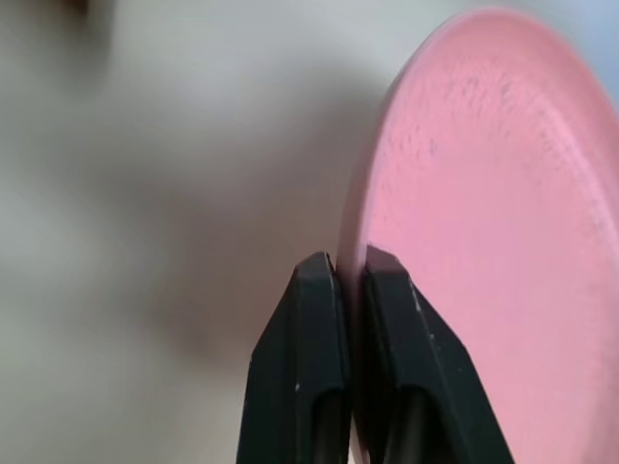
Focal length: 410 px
How far off is the pink plate @ [493, 218] from whoever took this picture? No need to be exact.
About 0.15 meters.

What is the distance between the camera and point [438, 192]? No need to be exact.
About 0.14 meters.

distance from camera to point [361, 339]? No need to be exact.
About 0.07 meters.

What's the z-distance of point [503, 445] from the camera? No need to be exact.
About 0.06 meters.

Tell me how far it is between point [361, 339] and the pink plate @ [493, 218]. No need to be exact.
About 0.10 meters.

How far do you reckon point [571, 171] is from point [438, 192]? No need to be exact.
About 0.10 meters.

